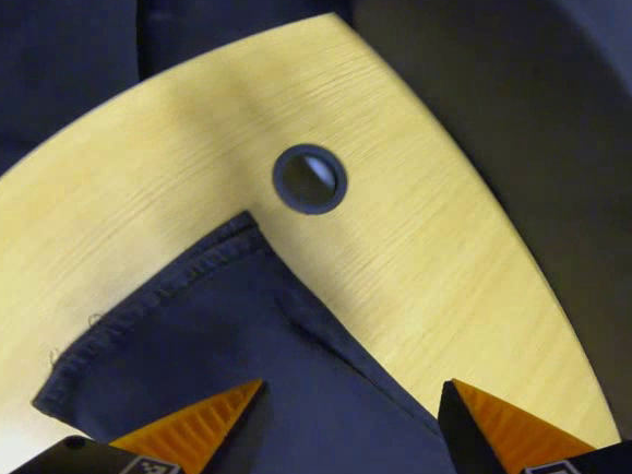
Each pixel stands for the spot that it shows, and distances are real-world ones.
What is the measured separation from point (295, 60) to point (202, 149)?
0.117 meters

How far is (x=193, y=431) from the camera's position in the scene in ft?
0.316

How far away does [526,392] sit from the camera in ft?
0.896

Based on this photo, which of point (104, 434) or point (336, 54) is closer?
point (104, 434)

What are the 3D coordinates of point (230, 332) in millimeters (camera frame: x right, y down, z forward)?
(-53, 64, 198)

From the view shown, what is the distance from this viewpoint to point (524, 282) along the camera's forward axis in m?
0.288

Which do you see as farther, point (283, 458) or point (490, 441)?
point (283, 458)

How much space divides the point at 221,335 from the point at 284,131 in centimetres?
16.0

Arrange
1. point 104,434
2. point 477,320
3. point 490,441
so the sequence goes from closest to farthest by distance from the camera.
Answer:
point 490,441, point 104,434, point 477,320

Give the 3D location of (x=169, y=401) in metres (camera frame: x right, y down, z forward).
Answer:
(-0.094, 0.110, 0.178)

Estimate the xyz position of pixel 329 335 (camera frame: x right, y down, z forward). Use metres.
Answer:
(0.007, 0.072, 0.217)

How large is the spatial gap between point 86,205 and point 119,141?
0.052 m

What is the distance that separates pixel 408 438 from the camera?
22.1 centimetres

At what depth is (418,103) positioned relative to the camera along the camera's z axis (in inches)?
11.06

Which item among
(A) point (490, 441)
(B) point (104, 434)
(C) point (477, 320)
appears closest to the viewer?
(A) point (490, 441)

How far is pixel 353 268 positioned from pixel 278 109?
14.1 cm

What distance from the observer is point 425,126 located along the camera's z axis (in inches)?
11.01

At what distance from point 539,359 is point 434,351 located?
146mm

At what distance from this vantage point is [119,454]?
6.7cm

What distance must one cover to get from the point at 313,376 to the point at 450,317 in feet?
0.402

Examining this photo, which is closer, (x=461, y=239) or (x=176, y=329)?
(x=176, y=329)

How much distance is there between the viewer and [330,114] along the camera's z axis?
253mm

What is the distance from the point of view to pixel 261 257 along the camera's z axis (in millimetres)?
213
